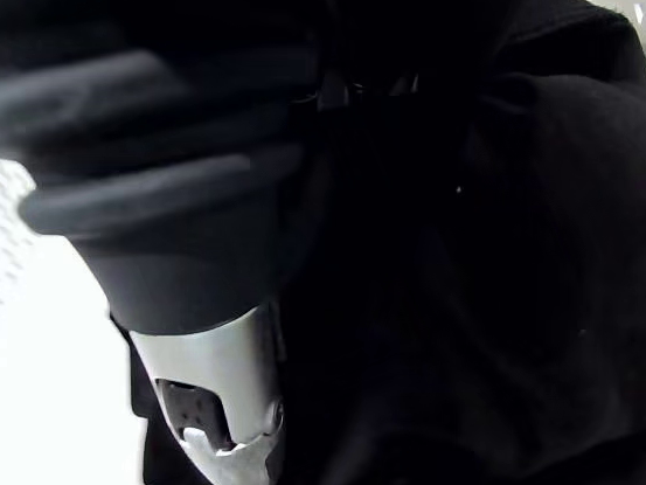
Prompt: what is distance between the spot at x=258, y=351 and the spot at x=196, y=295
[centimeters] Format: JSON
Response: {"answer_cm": 1.9}

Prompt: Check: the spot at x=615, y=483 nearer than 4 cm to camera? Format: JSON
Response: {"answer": false}

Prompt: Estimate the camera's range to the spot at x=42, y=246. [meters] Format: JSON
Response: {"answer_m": 0.212}

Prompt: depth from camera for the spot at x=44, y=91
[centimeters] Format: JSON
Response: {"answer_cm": 4.2}

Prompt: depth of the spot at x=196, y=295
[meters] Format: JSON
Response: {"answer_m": 0.058}

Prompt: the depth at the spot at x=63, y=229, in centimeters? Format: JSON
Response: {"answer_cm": 5.1}

